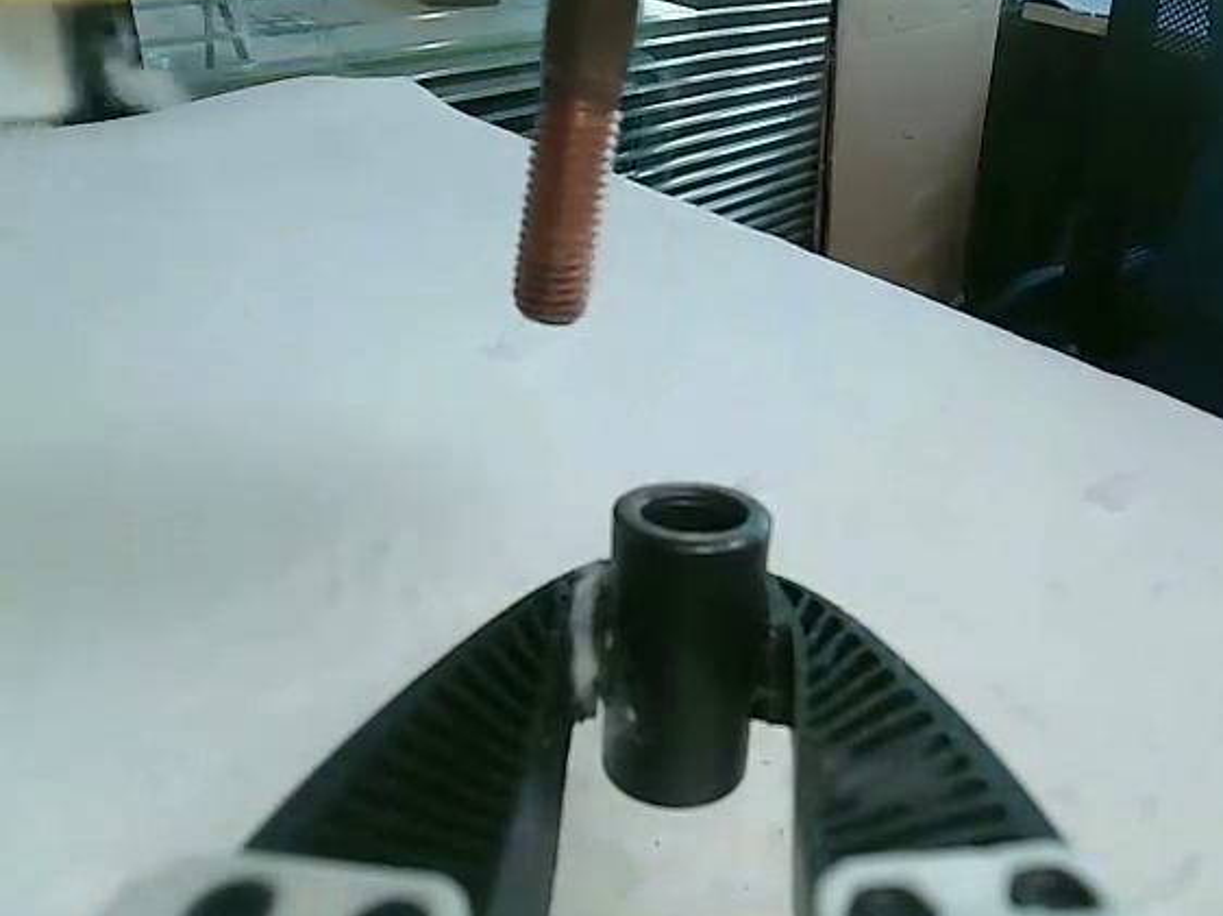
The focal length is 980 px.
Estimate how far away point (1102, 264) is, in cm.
59.0
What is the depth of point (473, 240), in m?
0.51
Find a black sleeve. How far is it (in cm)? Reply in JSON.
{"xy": [686, 642], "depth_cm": 12.3}
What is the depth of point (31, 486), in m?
0.31
